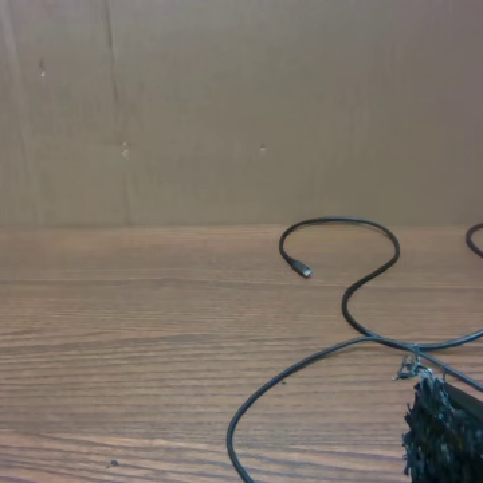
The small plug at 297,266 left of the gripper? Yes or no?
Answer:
No
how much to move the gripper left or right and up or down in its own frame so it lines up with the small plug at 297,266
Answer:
4.3 inches to the right and 6.7 inches down
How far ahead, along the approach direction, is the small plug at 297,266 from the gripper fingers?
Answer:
~15.0 inches
